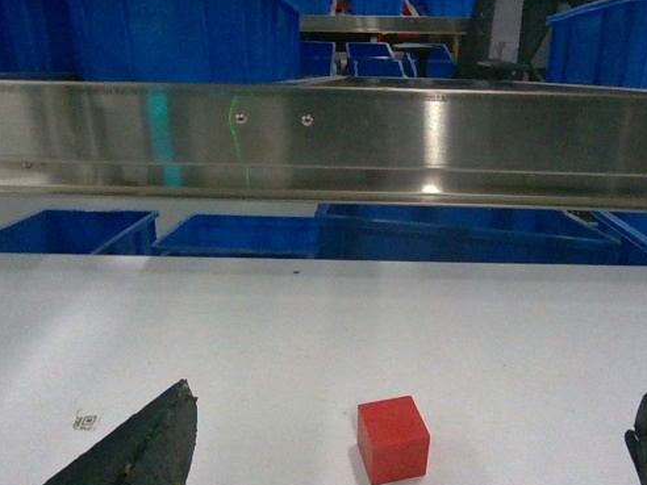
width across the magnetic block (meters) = 0.04
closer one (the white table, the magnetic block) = magnetic block
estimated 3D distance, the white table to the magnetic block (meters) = 0.22
